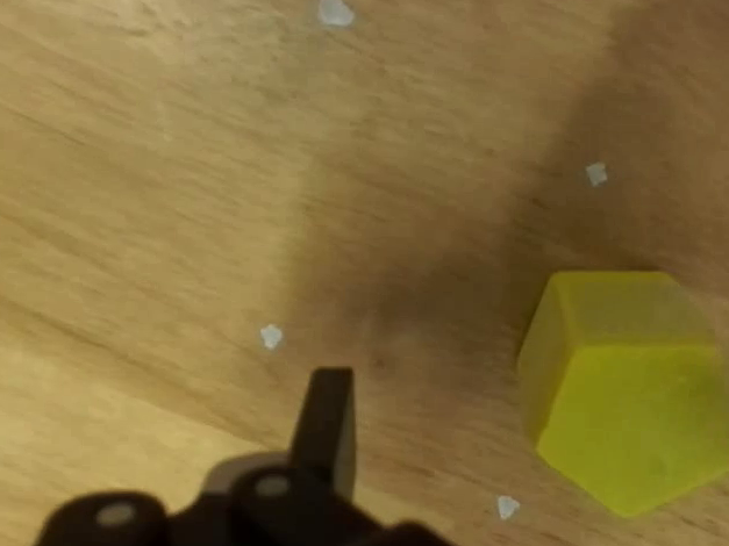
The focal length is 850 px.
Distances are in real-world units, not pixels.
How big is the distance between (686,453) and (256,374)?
0.11m

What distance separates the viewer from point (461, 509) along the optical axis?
0.762 feet

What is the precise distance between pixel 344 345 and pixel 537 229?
0.187ft

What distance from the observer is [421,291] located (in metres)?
0.21

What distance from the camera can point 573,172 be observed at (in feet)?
0.65

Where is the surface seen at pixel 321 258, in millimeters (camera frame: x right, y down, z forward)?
(-10, -3, 213)

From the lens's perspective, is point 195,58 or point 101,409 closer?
point 195,58

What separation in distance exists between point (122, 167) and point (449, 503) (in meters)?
0.12

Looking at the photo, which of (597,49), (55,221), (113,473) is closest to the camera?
(597,49)

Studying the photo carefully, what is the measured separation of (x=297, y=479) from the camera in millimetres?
115

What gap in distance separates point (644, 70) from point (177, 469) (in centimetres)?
15.7

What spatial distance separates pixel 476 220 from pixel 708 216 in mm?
55

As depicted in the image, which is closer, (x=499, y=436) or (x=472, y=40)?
(x=472, y=40)

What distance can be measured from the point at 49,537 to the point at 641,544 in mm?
176

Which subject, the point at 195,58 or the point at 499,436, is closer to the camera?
the point at 195,58

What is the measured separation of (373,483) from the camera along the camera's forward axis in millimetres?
232

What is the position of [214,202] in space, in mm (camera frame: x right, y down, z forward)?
(-36, -17, 211)

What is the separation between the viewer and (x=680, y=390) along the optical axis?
165 millimetres

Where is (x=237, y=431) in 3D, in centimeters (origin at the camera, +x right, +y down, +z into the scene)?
(-3.4, 4.3, 23.0)

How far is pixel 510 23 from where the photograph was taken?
0.19m

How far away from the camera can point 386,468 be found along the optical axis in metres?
0.23

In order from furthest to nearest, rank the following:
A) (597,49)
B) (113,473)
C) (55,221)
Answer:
1. (113,473)
2. (55,221)
3. (597,49)

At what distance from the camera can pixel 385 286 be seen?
21.3 centimetres
